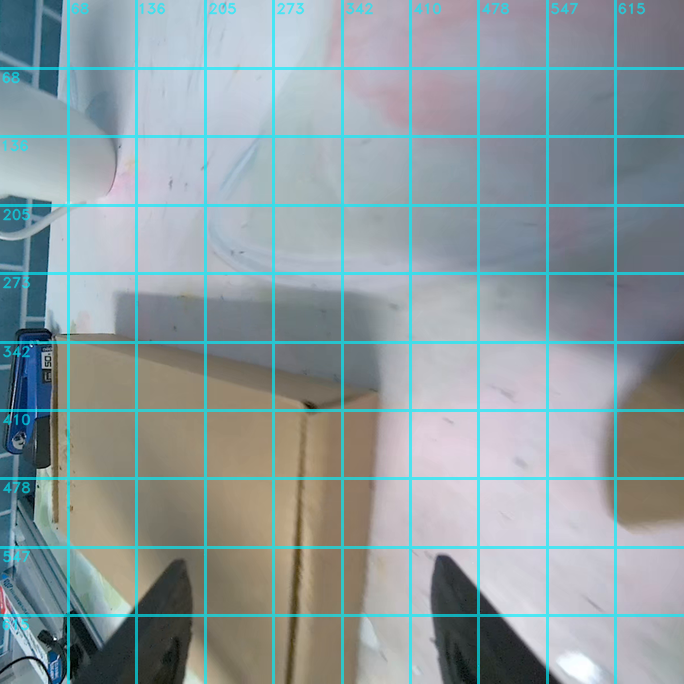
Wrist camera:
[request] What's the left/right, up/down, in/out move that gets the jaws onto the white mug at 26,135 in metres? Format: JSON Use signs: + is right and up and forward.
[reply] {"right_m": -0.204, "up_m": 0.097, "forward_m": 0.267}
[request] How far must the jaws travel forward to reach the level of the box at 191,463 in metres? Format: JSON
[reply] {"result_m": 0.099}
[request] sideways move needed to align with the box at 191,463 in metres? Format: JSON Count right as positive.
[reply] {"right_m": -0.058}
